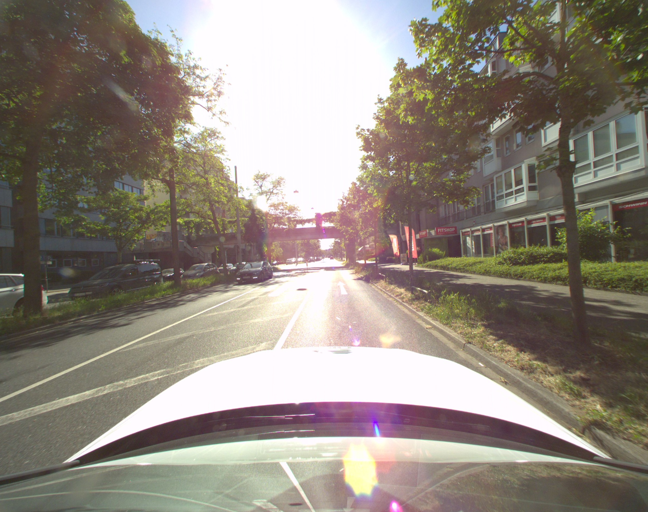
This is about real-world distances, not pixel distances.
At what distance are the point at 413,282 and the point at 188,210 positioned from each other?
18503 mm

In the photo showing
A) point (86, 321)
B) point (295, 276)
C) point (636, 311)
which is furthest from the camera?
point (295, 276)

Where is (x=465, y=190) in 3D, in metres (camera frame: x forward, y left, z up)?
(8.42, -4.77, 2.19)

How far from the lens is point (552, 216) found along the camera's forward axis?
1205 cm

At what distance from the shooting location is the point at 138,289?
1326 centimetres

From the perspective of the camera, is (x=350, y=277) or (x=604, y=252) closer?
(x=604, y=252)

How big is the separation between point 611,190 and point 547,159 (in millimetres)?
12846

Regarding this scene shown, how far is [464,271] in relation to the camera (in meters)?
12.9

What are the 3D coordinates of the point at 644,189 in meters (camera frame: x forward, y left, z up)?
(9.73, -12.69, 2.56)

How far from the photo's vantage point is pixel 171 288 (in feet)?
43.3

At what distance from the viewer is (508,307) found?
5050 mm

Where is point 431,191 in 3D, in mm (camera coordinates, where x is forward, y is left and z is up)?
(8055, -3413, 2079)

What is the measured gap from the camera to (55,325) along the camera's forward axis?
275 inches

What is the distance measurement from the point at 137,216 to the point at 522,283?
2864cm

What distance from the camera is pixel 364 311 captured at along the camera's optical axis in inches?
261

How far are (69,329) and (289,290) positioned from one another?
22.7 ft

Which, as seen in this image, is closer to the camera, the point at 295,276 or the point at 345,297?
the point at 345,297

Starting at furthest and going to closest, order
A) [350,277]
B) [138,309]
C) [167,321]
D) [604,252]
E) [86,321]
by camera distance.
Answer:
[350,277], [604,252], [138,309], [86,321], [167,321]

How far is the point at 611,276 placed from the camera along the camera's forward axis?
6.21m

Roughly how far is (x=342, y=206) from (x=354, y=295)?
14.2 m

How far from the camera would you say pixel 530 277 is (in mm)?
8660

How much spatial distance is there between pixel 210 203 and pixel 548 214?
22436 mm

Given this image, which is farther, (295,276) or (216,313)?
(295,276)
